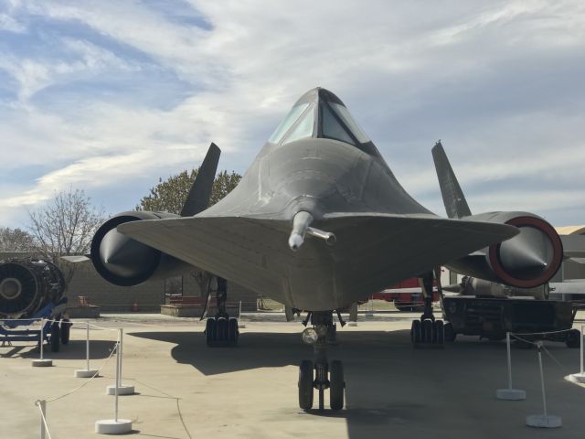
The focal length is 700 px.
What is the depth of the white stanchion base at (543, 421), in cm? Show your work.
Opposite edges: (525, 420), (561, 421)
True size ≈ 36.9 cm
Size in pixels = √((561 − 525)² + (421 − 420)²) = 36 px
Distance from the camera = focal length × true size ÷ size in pixels = 700 × 36.9 ÷ 36 = 717.5 cm
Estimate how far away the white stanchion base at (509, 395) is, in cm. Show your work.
Opposite edges: (495, 394), (526, 395)
True size ≈ 39.0 cm
Size in pixels = √((526 − 495)² + (395 − 394)²) = 31 px
Distance from the camera = focal length × true size ÷ size in pixels = 700 × 39.0 ÷ 31 = 880.6 cm
